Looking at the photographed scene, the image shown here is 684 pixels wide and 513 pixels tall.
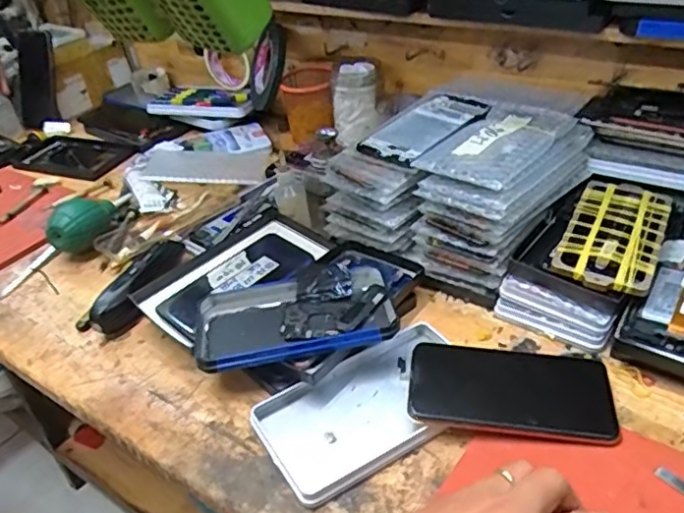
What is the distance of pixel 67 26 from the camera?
1057mm

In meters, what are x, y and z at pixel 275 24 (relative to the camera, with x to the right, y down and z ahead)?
(-0.090, -0.317, 0.823)

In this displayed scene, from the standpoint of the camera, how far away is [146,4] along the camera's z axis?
1.578ft

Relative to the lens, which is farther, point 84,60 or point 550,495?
point 84,60

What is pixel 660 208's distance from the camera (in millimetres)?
572

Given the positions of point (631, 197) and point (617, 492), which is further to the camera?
point (631, 197)

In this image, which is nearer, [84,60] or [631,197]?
[631,197]

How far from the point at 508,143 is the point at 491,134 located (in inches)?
0.81

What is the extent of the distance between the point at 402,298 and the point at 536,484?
0.238 metres

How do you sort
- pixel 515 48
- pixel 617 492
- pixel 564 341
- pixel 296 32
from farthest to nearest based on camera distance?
1. pixel 296 32
2. pixel 515 48
3. pixel 564 341
4. pixel 617 492

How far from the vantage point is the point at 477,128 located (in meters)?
0.586

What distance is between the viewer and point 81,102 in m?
1.010

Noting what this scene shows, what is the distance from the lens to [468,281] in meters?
0.572

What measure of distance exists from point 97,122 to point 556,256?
2.729 ft

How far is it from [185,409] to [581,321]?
345mm

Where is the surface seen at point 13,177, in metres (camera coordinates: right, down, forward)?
(-0.464, -0.112, 0.853)

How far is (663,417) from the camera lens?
462mm

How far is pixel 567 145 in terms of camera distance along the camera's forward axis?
0.587m

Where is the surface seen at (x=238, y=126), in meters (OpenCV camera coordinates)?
(-0.155, -0.195, 0.906)

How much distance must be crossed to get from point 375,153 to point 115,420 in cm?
33.6

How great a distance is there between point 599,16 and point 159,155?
0.573 m

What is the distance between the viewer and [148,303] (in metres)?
0.588

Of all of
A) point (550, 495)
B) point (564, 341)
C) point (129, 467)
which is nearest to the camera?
point (550, 495)
